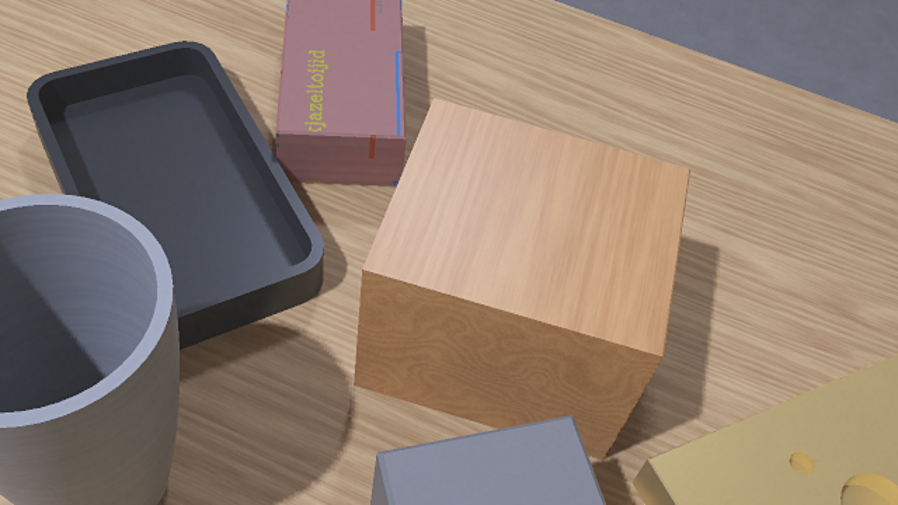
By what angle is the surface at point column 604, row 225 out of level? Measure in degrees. Approx. 0 degrees.
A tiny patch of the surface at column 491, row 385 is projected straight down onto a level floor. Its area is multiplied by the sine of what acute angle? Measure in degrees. Approx. 0 degrees.
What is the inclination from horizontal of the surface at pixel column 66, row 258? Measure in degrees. Approx. 86 degrees.
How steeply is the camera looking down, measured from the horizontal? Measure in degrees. Approx. 52 degrees.
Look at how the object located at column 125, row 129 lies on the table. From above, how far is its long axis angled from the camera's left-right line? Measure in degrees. Approx. 61 degrees.
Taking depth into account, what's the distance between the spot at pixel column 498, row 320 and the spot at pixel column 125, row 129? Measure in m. Approx. 0.171 metres.
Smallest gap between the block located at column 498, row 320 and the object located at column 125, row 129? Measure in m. Approx. 0.022 metres.
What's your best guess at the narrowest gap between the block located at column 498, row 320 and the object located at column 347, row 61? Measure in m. Approx. 0.018 metres.
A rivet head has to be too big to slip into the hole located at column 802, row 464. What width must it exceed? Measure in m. Approx. 0.007 metres.
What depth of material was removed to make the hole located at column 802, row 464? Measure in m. Approx. 0.005 metres.
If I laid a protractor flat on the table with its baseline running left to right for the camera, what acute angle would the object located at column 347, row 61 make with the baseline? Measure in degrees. Approx. 87 degrees.
